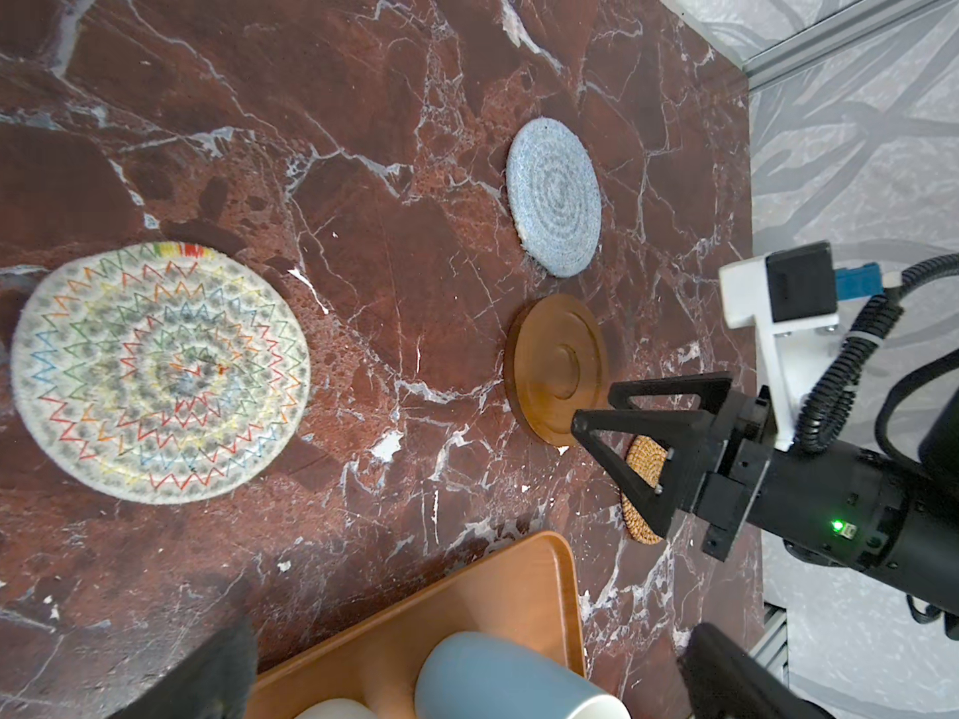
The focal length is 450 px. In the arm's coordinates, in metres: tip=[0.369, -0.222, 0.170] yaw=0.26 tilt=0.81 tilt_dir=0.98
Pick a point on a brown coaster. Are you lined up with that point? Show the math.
Brown coaster: at (555, 349)
Going straight down, the gripper lands at: (259, 518)
Gap right in the image ≈ 0.206 m
Gap up in the image ≈ 0.093 m
Image right, in the arm's axes = (cos(yaw), sin(yaw)) = (cos(0.26), sin(0.26)) = (0.966, 0.257)
Image up, in the arm's axes = (-sin(yaw), cos(yaw)) = (-0.257, 0.966)
Move = gap right * image right + gap up * image up = 0.206 * (0.966, 0.257) + 0.093 * (-0.257, 0.966) = (0.175, 0.143) m
Goal = tip + move = (0.369, -0.222) + (0.175, 0.143) = (0.544, -0.079) m
Distance to move = sqrt(0.175^2 + 0.143^2) = 0.226 m
Lined up (within 0.02 m)? 0.226 >= 0.02, so no
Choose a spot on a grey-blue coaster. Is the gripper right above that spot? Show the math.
Grey-blue coaster: at (551, 180)
Going straight down, the gripper lands at: (259, 518)
Gap right in the image ≈ 0.198 m
Gap up in the image ≈ 0.212 m
Image right, in the arm's axes = (cos(yaw), sin(yaw)) = (cos(0.26), sin(0.26)) = (0.966, 0.257)
Image up, in the arm's axes = (-sin(yaw), cos(yaw)) = (-0.257, 0.966)
Move = gap right * image right + gap up * image up = 0.198 * (0.966, 0.257) + 0.212 * (-0.257, 0.966) = (0.137, 0.256) m
Goal = tip + move = (0.369, -0.222) + (0.137, 0.256) = (0.506, 0.034) m
Distance to move = sqrt(0.137^2 + 0.256^2) = 0.290 m
Lined up (within 0.02 m)? 0.290 >= 0.02, so no
